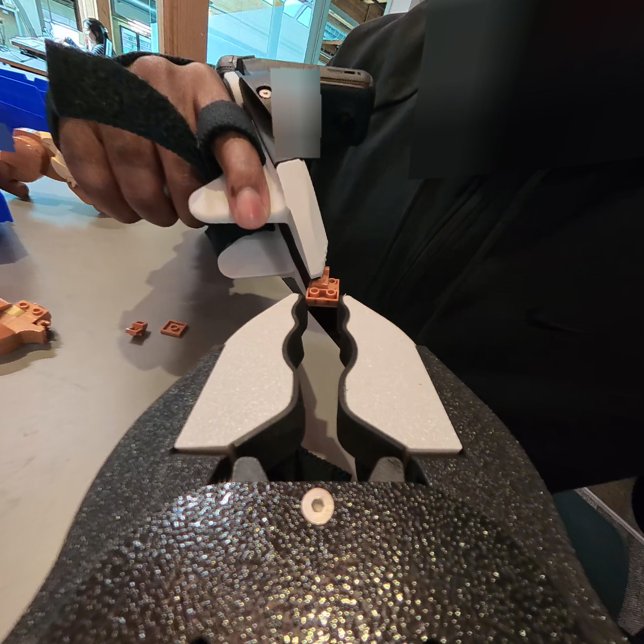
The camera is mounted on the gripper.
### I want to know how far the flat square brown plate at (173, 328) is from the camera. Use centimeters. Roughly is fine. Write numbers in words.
Twenty-three centimetres

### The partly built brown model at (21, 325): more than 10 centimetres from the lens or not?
Yes

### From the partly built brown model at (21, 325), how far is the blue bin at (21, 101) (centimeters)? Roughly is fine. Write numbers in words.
Seventy-one centimetres

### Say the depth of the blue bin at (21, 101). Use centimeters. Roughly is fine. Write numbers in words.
Fifty-four centimetres

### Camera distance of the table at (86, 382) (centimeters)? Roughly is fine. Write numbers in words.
Eighteen centimetres

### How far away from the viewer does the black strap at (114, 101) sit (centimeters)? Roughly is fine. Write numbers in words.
Ten centimetres

